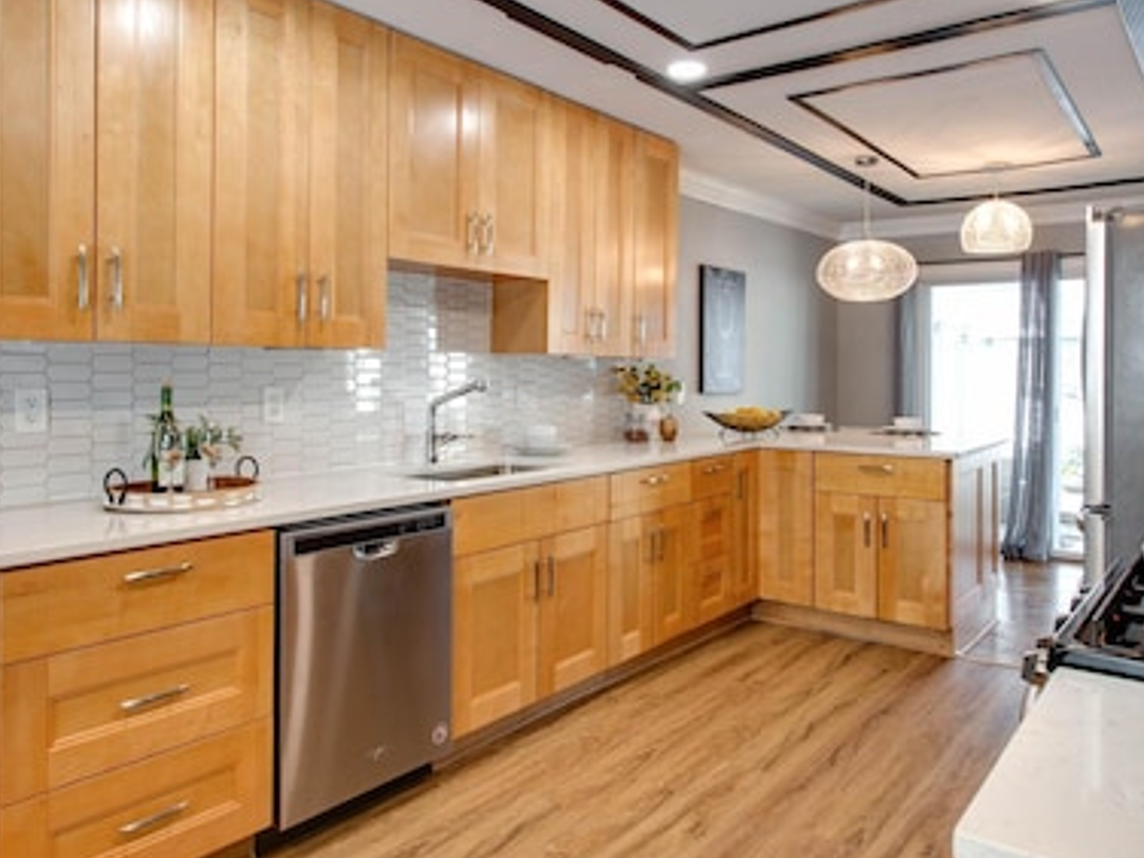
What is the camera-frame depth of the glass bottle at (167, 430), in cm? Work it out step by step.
Opposite edges: (167, 382), (167, 491)
Real size parallel to the image plane ≈ 28.7 cm
Size in pixels = 491 - 382 = 109 px
Focal length ≈ 910 px
Depth = focal length * real size / size in pixels = 910 * 28.7 / 109 = 239.6 cm
